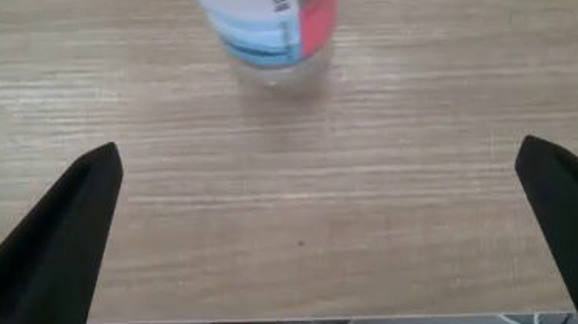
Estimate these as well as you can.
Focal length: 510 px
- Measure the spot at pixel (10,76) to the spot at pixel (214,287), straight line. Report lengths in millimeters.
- Roughly 175 millimeters.
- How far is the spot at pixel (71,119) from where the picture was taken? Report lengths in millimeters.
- Roughly 292 millimeters.
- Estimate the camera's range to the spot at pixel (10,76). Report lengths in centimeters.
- Roughly 30 centimeters.
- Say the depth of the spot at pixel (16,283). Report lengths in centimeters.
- Roughly 8 centimeters.
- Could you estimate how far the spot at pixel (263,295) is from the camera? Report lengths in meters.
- Roughly 0.28 meters.
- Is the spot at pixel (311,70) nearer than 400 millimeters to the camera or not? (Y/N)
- Y.
